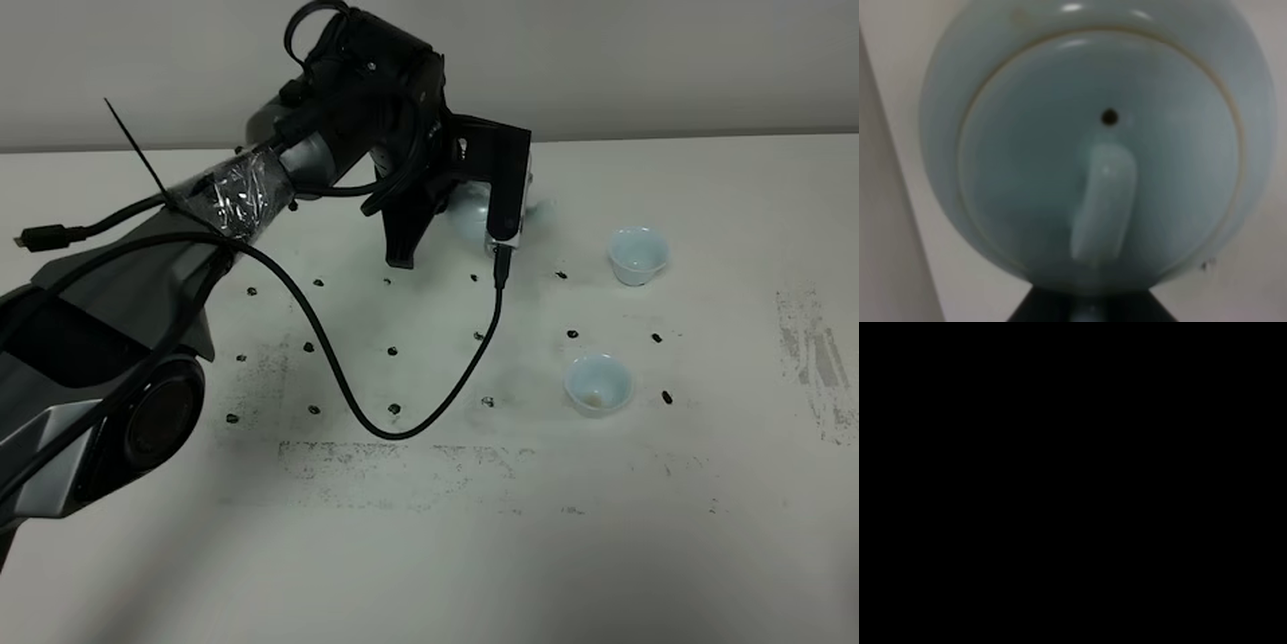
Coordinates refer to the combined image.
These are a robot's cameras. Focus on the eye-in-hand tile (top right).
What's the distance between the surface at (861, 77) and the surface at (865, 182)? Around 7.6 centimeters.
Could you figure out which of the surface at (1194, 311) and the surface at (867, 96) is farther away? The surface at (867, 96).
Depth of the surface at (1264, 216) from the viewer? Around 19.0 centimeters.
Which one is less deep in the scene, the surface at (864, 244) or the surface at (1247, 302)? The surface at (1247, 302).
